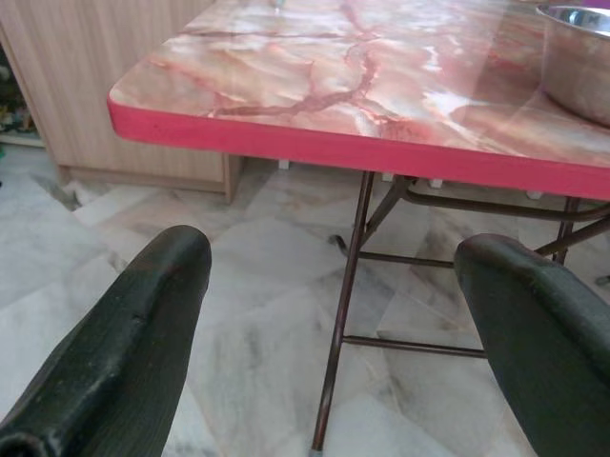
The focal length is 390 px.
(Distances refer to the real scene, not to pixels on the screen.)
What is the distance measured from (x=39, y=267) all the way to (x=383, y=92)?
108.3 cm

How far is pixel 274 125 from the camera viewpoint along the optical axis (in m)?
0.19

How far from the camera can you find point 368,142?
19.3 cm

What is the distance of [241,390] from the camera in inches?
32.23

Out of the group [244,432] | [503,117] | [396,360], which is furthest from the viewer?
[396,360]

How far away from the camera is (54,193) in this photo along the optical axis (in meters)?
1.23

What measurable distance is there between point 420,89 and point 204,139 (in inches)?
5.65

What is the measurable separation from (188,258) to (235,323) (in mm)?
898

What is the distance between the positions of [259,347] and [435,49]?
0.75 meters

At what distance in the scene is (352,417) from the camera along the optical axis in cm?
80.3

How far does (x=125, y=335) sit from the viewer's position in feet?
0.20

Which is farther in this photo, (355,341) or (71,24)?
(71,24)

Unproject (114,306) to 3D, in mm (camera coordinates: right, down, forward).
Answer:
(-33, 13, 65)

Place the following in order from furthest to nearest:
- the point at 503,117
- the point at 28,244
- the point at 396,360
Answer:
the point at 28,244 > the point at 396,360 > the point at 503,117

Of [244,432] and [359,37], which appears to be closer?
[359,37]

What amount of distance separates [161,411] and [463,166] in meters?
0.18

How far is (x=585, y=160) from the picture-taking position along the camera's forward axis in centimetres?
19.7

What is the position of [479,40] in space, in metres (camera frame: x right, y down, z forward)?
(0.165, -0.181, 0.376)

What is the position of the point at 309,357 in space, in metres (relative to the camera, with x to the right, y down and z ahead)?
(-0.002, 0.301, 0.894)

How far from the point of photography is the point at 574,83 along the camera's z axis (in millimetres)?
236

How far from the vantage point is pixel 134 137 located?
199 mm

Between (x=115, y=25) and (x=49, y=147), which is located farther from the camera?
(x=49, y=147)

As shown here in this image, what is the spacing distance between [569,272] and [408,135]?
0.13 meters
